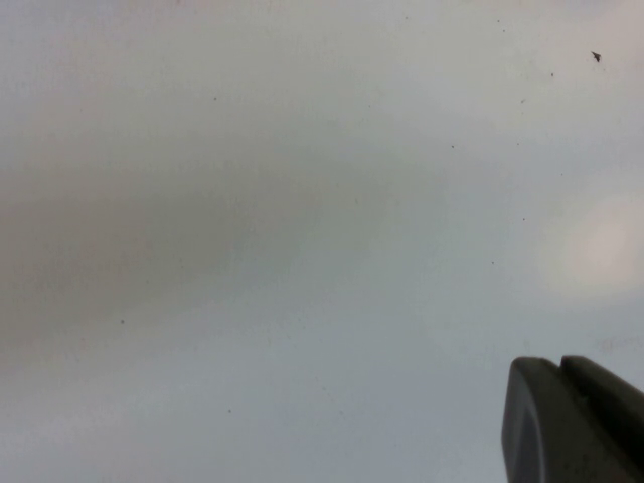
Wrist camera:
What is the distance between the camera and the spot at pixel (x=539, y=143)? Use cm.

30.9 cm.

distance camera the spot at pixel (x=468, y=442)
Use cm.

I'd estimate 24.1 cm.

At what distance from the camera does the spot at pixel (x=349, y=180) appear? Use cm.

Roughly 25.3 cm.

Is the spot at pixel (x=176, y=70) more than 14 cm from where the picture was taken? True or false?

true

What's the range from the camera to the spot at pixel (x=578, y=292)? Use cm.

Its depth is about 29.2 cm.

